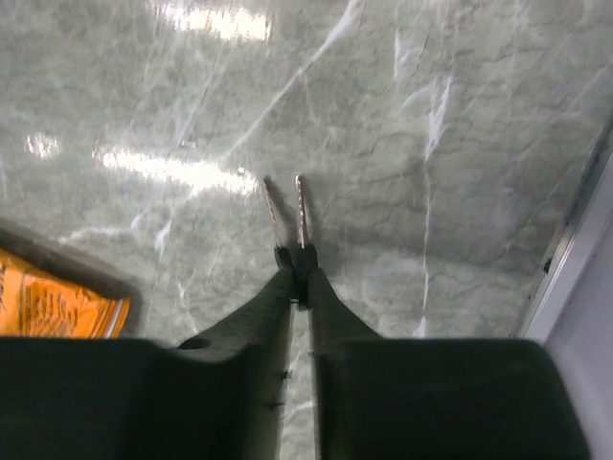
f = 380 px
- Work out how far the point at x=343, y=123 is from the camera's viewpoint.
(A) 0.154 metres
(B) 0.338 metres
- A
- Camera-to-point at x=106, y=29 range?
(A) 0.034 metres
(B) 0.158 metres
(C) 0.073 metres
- B
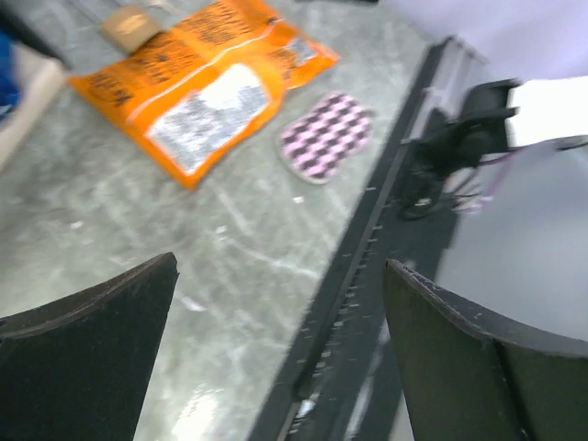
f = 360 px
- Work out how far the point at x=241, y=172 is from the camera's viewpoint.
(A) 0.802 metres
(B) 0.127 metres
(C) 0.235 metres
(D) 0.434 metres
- D
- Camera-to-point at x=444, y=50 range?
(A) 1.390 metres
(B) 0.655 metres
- B
